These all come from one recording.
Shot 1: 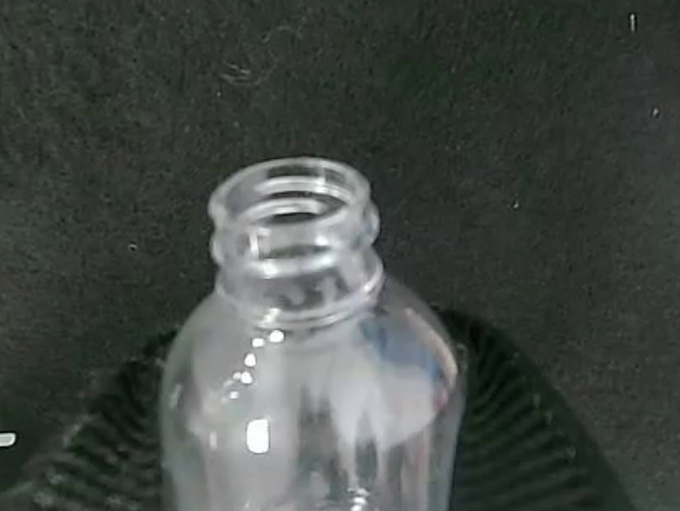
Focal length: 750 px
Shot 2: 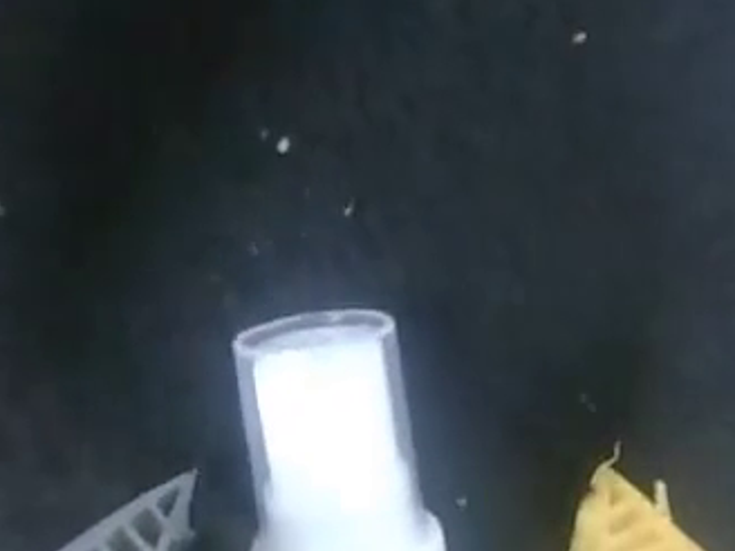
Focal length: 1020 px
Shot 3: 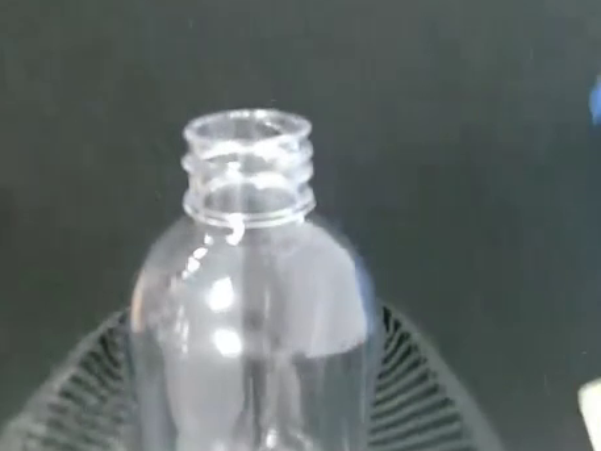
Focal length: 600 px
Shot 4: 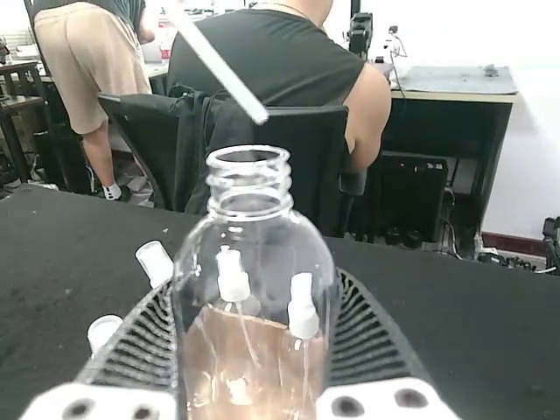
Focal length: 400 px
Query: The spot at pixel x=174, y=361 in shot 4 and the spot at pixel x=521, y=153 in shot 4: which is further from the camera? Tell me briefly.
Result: Probably the spot at pixel x=521, y=153 in shot 4.
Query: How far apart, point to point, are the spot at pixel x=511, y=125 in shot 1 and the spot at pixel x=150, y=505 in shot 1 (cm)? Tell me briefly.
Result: About 11.1 cm.
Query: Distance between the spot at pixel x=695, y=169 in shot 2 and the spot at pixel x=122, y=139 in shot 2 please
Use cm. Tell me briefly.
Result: Roughly 7.1 cm in a straight line.
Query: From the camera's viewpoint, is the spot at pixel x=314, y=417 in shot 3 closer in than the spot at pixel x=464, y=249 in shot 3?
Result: Yes
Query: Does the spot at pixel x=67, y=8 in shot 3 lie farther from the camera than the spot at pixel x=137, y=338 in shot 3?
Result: Yes
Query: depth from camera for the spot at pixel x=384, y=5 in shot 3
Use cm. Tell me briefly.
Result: About 30.9 cm.
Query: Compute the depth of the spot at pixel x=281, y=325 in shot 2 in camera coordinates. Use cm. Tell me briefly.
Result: Close to 12.8 cm.
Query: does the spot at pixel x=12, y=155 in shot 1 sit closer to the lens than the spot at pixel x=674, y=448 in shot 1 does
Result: Yes
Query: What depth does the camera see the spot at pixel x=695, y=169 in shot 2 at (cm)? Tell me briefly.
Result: It's 13.0 cm away.
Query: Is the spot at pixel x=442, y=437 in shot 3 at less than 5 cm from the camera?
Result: No
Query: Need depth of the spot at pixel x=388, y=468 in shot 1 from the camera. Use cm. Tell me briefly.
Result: About 10.8 cm.
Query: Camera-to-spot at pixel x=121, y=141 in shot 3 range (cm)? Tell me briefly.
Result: 27.1 cm.
